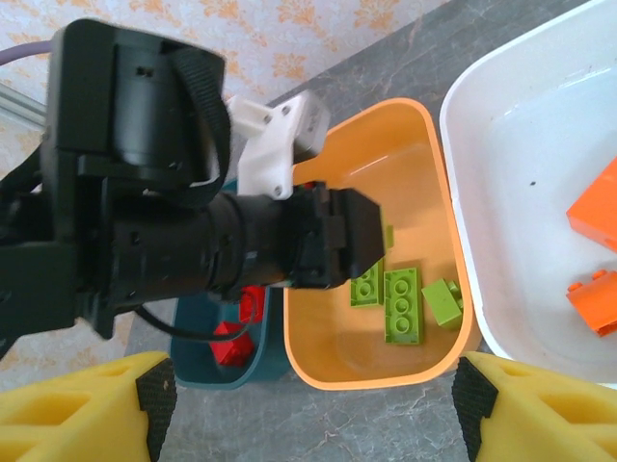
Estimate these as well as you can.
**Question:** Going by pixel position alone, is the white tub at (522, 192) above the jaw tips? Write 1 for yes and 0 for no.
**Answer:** 1

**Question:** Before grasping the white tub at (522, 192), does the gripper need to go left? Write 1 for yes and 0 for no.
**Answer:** 0

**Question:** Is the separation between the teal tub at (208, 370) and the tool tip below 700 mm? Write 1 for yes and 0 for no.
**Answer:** 1

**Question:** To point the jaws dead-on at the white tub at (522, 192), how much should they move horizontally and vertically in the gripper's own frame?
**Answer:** Right: 0.168 m; down: 0.034 m

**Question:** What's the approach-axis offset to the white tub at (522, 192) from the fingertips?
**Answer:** Around 0.214 m

